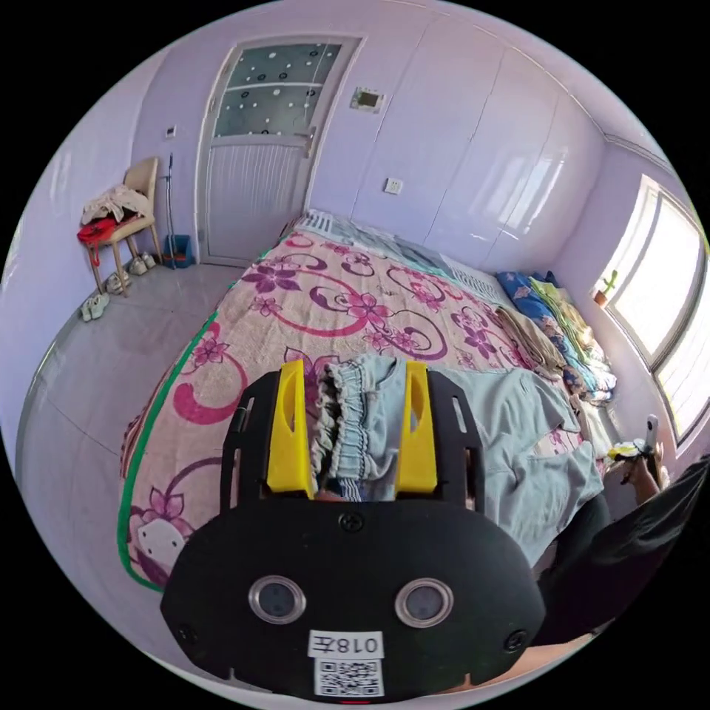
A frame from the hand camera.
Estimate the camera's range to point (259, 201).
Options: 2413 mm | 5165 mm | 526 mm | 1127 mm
1127 mm
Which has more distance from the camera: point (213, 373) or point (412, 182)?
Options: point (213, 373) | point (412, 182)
point (412, 182)
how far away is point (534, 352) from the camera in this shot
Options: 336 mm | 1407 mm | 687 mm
687 mm
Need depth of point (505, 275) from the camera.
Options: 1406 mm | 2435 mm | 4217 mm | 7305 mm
1406 mm
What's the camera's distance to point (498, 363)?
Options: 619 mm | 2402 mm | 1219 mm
619 mm
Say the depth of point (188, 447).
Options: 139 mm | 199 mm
199 mm
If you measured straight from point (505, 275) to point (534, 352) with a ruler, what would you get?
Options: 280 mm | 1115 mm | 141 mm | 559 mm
1115 mm
